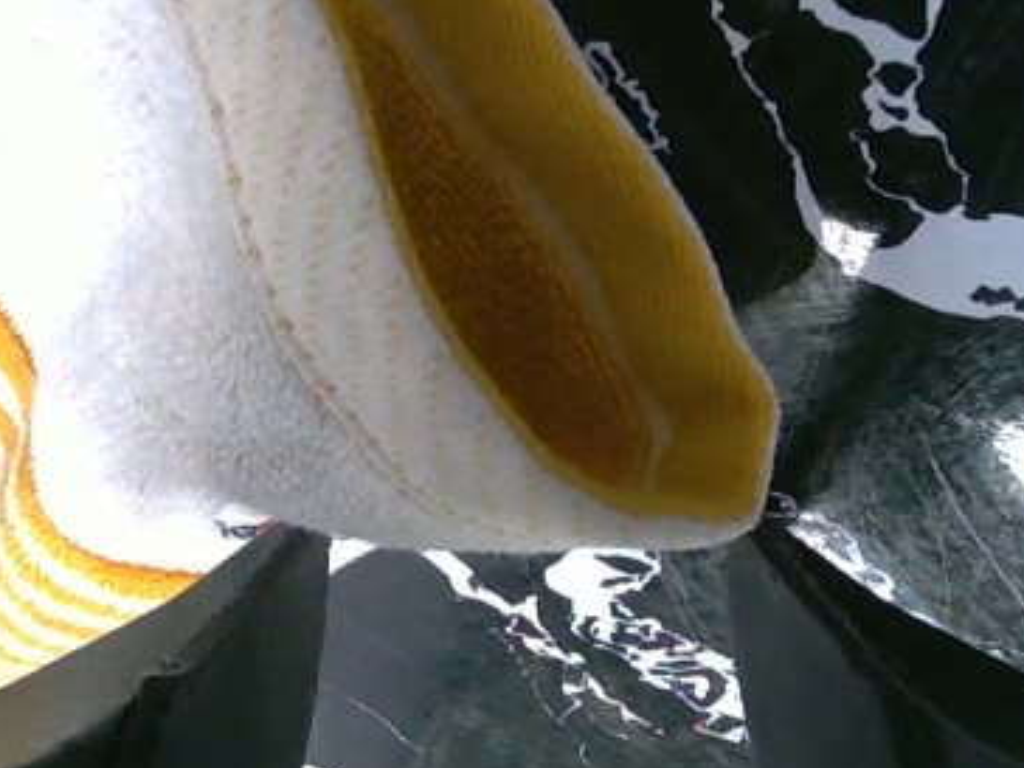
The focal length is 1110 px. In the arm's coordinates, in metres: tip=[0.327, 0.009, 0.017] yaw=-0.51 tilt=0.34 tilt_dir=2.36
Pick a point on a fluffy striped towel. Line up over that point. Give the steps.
Fluffy striped towel: pixel (35, 265)
Going straight down, the gripper lands at: (546, 483)
Offset right in the picture ≈ -0.064 m
Offset up in the picture ≈ 0.033 m
Picture right, in the arm's axes = (cos(yaw), sin(yaw)) = (cos(-0.51), sin(-0.51)) = (0.873, -0.488)
Picture up, in the arm's axes = (-sin(yaw), cos(yaw)) = (0.488, 0.873)
Move = offset right · picture right + offset up · picture up = -0.064 · (0.873, -0.488) + 0.033 · (0.488, 0.873) = (-0.040, 0.060) m
Target = tip + move = (0.327, 0.009) + (-0.040, 0.060) = (0.287, 0.069) m
Distance to move = √((-0.040)² + 0.060²) = 0.072 m
Lined up before moving (within 0.02 m)? 0.072 ≥ 0.02, so no
